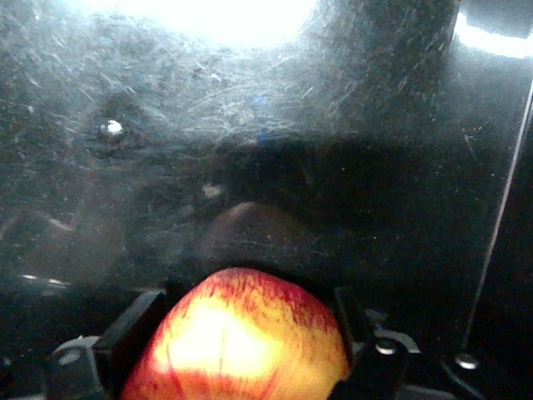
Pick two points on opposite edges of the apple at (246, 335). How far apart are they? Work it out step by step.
Actual size ≈ 5.7 cm
Edges: (154, 335), (340, 335)
Size in pixels = 340 - 154 = 186 px
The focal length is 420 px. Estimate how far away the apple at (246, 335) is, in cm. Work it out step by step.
Distance = focal length * actual size / size in pixels = 420 * 5.7 / 186 = 12.9 cm
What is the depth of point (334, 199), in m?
0.154
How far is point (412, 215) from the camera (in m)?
0.155
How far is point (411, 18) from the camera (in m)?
0.143
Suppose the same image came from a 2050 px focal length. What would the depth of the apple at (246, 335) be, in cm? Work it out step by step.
Distance = focal length * actual size / size in pixels = 2050 * 5.7 / 186 = 62.8 cm
